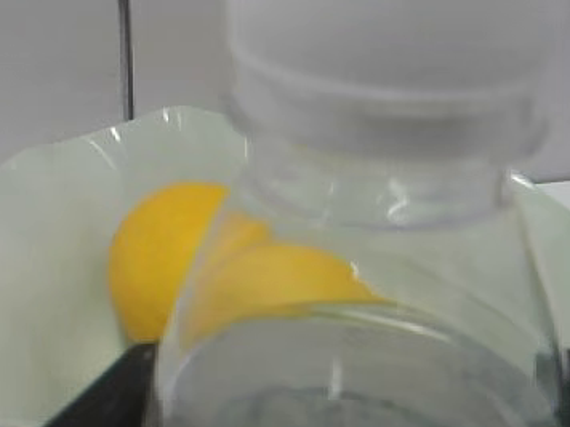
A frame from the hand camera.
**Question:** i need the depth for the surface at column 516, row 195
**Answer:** 27.5 centimetres

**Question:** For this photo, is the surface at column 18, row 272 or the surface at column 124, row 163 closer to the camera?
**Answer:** the surface at column 18, row 272

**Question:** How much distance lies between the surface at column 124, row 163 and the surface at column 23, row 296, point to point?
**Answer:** 7.7 centimetres

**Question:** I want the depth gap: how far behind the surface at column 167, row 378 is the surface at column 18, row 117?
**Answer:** 21.5 centimetres

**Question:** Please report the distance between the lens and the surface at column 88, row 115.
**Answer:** 33.7 centimetres

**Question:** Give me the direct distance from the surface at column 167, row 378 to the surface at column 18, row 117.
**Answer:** 24.2 centimetres

